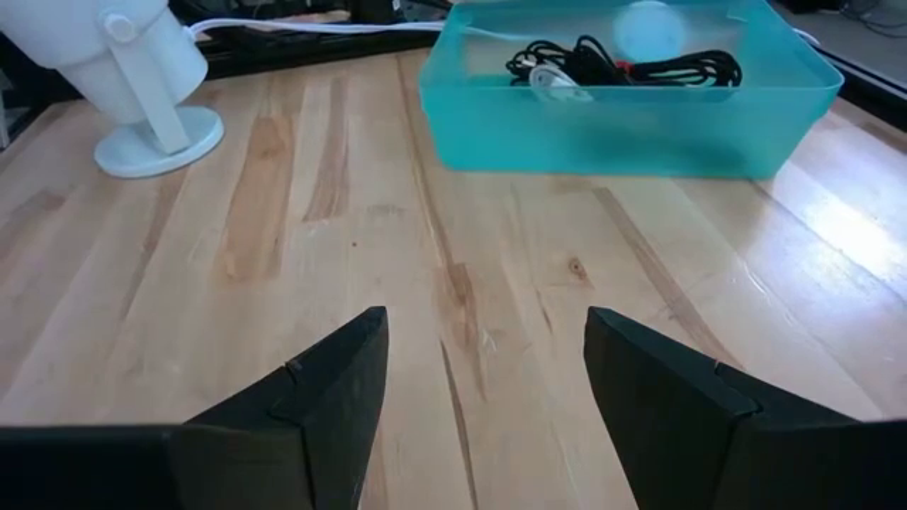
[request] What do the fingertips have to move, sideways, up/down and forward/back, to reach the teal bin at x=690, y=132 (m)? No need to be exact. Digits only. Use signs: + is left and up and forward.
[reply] (-0.14, 0.03, 0.20)
